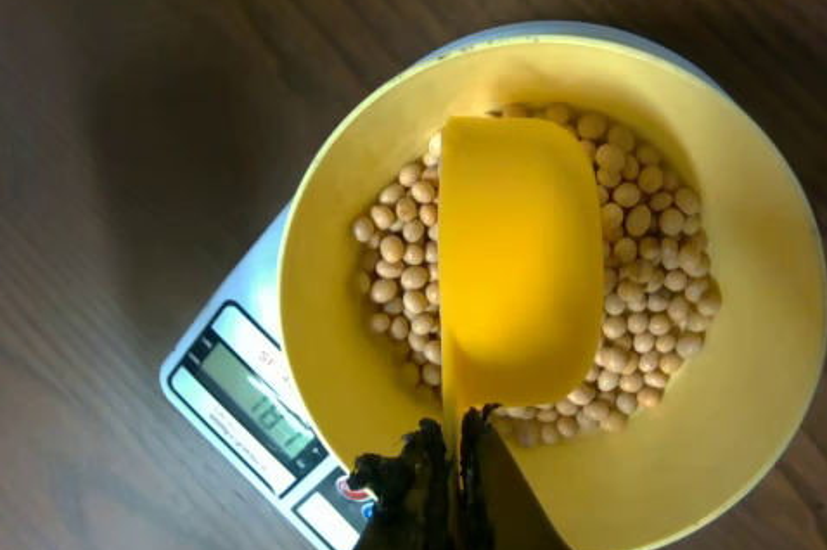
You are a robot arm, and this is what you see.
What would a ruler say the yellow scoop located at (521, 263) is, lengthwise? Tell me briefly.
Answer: 0.056 meters.
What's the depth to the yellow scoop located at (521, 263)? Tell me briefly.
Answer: Roughly 0.103 meters.
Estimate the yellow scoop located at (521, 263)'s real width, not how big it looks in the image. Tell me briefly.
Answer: I'd estimate 0.032 meters.
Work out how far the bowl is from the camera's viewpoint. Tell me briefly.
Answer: The bowl sits about 0.140 meters away.
